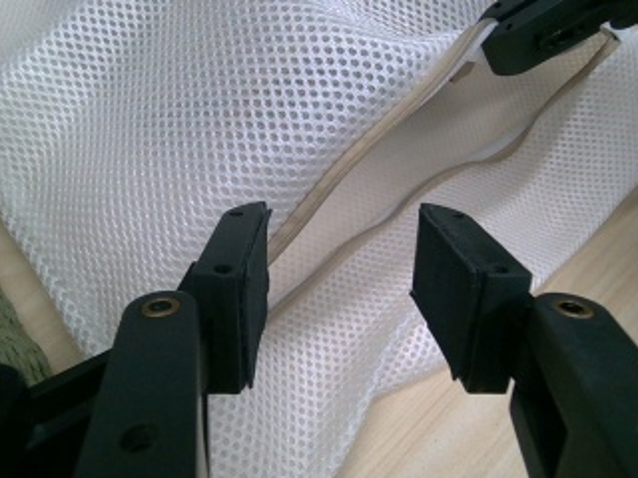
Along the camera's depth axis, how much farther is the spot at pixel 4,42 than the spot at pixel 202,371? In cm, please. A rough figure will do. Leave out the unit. 16
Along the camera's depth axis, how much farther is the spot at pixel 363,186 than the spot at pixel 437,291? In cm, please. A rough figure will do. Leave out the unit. 12
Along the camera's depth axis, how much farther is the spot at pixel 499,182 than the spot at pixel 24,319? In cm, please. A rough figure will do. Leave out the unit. 7
